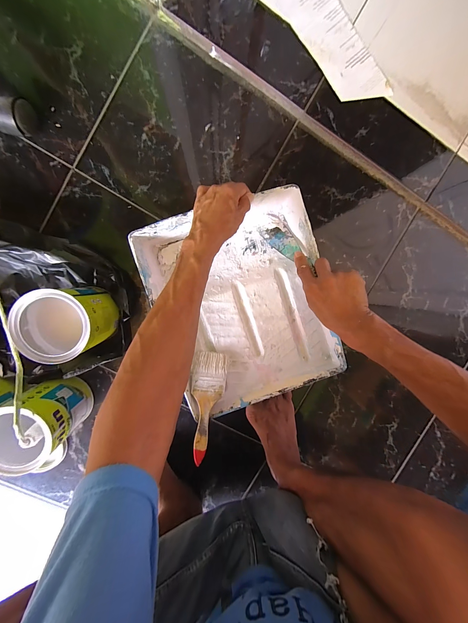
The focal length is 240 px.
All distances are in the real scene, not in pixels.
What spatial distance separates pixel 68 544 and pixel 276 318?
37.4 centimetres

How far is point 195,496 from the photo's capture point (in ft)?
1.671

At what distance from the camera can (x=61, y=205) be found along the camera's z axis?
42.9 cm

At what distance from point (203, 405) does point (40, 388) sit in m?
0.273

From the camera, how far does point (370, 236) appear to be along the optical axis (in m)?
0.482

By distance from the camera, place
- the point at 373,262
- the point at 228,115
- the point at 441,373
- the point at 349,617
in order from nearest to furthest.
the point at 349,617, the point at 441,373, the point at 228,115, the point at 373,262

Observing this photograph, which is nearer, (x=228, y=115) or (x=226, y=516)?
(x=226, y=516)

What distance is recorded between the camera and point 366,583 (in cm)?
19.0

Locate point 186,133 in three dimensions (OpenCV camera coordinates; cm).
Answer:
(-8.5, -32.4, 42.8)

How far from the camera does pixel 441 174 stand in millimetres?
460

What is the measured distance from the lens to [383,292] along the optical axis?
1.631 feet

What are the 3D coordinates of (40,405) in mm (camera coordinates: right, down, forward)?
(-293, 143, 373)

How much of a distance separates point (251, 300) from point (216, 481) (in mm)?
401

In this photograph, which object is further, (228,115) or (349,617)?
(228,115)

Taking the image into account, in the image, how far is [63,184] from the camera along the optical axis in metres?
0.425

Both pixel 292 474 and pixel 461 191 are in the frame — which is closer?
pixel 292 474

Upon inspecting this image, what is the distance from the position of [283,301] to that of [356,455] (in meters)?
0.396

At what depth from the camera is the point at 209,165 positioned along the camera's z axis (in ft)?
1.438

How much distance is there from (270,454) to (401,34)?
2.658 ft

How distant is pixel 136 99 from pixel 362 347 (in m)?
0.551

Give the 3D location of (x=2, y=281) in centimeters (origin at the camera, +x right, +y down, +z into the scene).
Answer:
(-40.1, -5.3, 42.2)

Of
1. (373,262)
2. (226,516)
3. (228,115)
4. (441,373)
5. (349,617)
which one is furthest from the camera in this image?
(373,262)

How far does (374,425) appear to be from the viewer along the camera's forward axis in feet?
1.757
